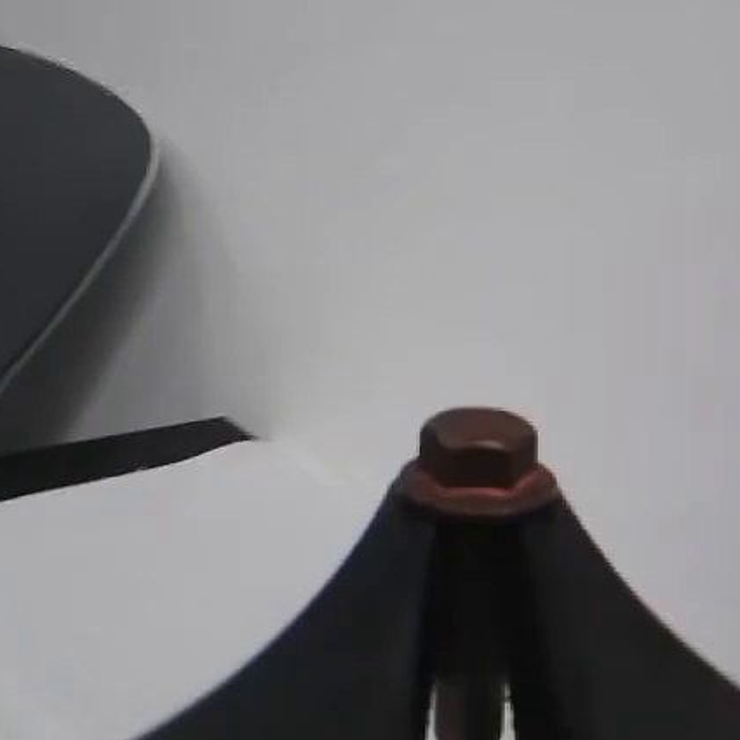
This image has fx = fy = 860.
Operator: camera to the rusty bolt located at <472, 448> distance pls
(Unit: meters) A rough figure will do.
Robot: 0.10 m
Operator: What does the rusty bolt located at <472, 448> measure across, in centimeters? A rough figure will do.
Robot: 1 cm
